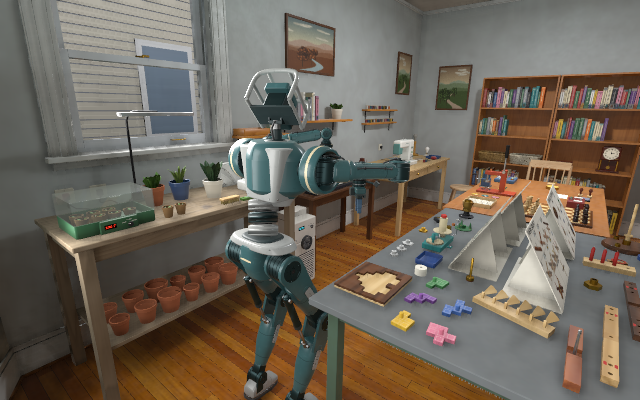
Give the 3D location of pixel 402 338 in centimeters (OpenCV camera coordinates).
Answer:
(24.9, 41.7, 100.5)

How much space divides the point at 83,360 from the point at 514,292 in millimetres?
2243

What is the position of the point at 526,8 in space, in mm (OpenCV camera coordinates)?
(2502, -2321, 4042)

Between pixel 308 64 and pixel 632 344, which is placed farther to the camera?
pixel 308 64

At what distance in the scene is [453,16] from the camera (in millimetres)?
4551

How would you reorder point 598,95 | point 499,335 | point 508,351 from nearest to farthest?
1. point 508,351
2. point 499,335
3. point 598,95

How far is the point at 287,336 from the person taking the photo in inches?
84.09

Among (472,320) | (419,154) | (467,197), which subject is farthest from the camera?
(419,154)

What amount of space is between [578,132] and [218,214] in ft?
13.235

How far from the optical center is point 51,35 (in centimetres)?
162.7

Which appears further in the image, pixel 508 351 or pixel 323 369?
pixel 323 369

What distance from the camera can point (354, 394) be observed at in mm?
1711

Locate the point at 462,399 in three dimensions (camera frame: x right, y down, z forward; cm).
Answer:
(72.2, 101.1, 169.0)

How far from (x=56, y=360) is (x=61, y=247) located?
706 millimetres

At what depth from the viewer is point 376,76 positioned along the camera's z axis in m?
4.099

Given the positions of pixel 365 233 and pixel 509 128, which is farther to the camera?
pixel 509 128

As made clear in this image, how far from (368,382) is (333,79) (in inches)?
109.37

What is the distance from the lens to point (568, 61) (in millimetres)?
3900

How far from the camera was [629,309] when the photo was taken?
1.135 meters

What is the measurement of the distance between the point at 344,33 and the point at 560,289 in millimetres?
3101

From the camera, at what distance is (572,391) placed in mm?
824

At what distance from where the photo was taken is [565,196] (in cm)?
268.1

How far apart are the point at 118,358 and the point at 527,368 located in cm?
206.5
